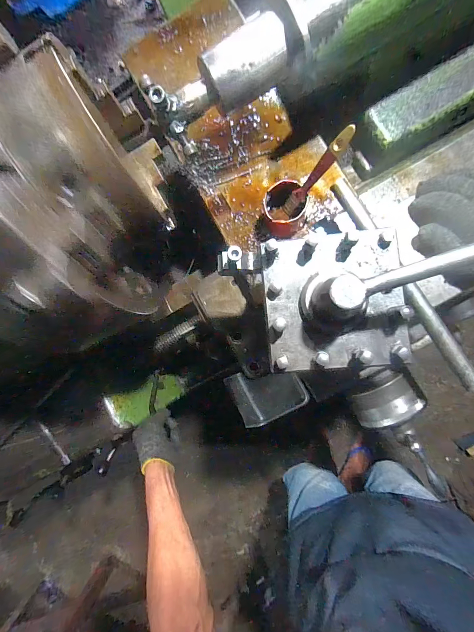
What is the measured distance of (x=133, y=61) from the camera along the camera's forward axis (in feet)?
1.68

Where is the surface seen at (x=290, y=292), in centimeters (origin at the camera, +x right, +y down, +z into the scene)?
(5.6, -2.4, 31.4)

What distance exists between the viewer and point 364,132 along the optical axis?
0.51 meters

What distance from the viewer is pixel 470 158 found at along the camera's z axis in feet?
1.62

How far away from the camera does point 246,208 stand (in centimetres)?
48.9

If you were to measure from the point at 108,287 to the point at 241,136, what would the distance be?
0.34 metres

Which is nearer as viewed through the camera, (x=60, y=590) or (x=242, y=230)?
(x=242, y=230)

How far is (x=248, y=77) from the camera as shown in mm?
345

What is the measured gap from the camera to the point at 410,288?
0.37 m

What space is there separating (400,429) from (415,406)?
0.06 metres

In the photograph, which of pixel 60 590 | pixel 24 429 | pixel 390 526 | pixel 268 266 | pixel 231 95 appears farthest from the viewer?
pixel 60 590

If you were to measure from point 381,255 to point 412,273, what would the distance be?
3.01 inches

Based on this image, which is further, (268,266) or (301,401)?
(301,401)

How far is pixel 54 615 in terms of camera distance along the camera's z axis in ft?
4.15

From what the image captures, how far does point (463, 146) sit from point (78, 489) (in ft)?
5.79

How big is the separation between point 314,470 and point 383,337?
0.68 meters

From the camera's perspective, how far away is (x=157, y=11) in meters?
0.51

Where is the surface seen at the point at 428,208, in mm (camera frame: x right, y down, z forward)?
(232, -130, 365)

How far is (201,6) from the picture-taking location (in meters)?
0.51

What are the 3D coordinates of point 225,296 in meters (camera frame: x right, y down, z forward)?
(-0.020, -0.035, 0.537)

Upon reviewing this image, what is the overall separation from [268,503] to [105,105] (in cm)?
144.5

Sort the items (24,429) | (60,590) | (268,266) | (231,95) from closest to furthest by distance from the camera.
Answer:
(268,266) → (231,95) → (24,429) → (60,590)
